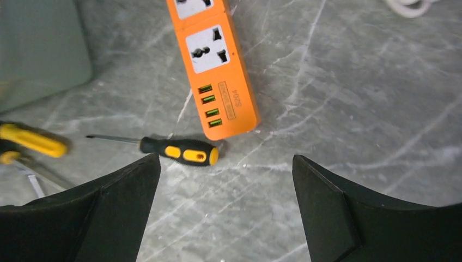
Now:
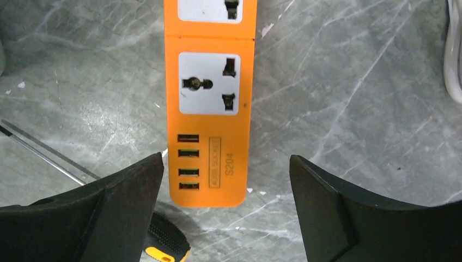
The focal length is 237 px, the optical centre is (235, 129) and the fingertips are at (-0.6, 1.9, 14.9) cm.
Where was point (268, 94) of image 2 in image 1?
[245, 53]
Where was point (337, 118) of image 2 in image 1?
[303, 58]
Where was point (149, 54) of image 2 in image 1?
[164, 47]
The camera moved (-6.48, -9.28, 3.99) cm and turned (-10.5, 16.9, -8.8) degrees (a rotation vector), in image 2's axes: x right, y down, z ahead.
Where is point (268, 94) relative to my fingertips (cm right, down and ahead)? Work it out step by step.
Same point in image 1: (245, 53)
Lens distortion: small
With the camera's turn undone = (245, 53) rotated by (10.5, -16.9, 8.8) degrees = (188, -4)
Disparity in y = -4 - 94 = -98 px
Pixels from centre = -4 - 129 = -133 px
Depth = (focal length · move down - pixels from centre · move ahead) / disparity = (237 · (-9.28) - (-133) · 3.99) / (-98) = (-2199.36 - (-530.67)) / (-98) = -1668.69 / (-98) = 17.0 cm
Right of the camera = (x - centre x) · depth / focal length = (268 - 235) · 17.0 / 237 = 2.4 cm
Down from the camera = (y - centre y) · depth / focal length = (94 - 129) · 17.0 / 237 = -2.5 cm
From the fingertips = (right, down, depth) - fingertips = (2.4, -2.5, 17.0) - (-0.6, 1.9, 14.9) = (3.0, -4.4, 2.1) cm
Is that point where the fingertips would close? no
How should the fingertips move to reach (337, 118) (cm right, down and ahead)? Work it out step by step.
Same point in image 1: (303, 58)
Lens distortion: small
With the camera's turn undone = (303, 58) rotated by (10.5, -16.9, 8.8) degrees = (247, 18)
Disparity in y = 18 - 118 = -100 px
Pixels from centre = 18 - 129 = -111 px
Depth = (focal length · move down - pixels from centre · move ahead) / disparity = (237 · (-9.28) - (-111) · 3.99) / (-100) = (-2199.36 - (-442.89)) / (-100) = -1756.47 / (-100) = 17.6 cm
Right of the camera = (x - centre x) · depth / focal length = (337 - 235) · 17.6 / 237 = 7.6 cm
Down from the camera = (y - centre y) · depth / focal length = (118 - 129) · 17.6 / 237 = -0.8 cm
From the fingertips = (right, down, depth) - fingertips = (7.6, -0.8, 17.6) - (-0.6, 1.9, 14.9) = (8.2, -2.7, 2.7) cm
Is that point where the fingertips would close? no
